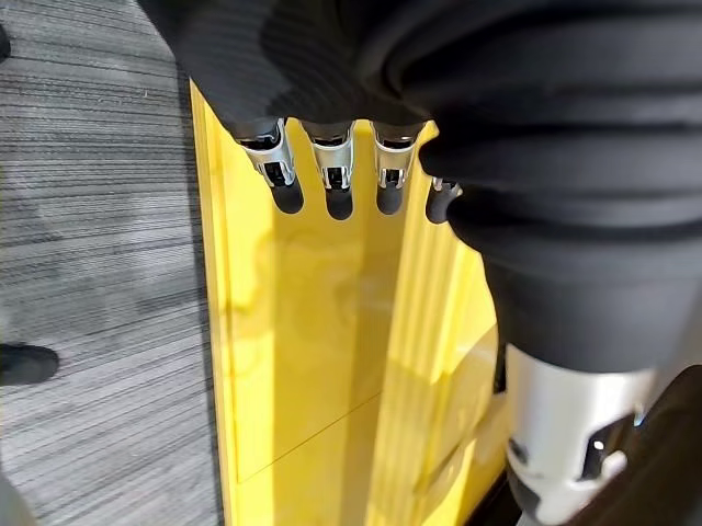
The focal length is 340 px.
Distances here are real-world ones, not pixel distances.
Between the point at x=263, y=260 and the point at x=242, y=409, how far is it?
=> Best guess: 24.6cm.
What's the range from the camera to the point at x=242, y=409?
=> It's roughly 55.3cm from the lens.
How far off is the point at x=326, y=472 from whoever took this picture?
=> Maybe 74.1cm.
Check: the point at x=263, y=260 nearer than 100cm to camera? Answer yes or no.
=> Yes.
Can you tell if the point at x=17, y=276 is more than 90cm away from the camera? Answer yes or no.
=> No.
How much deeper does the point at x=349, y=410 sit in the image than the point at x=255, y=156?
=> 60.9cm behind.
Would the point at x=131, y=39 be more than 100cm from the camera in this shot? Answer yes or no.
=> No.
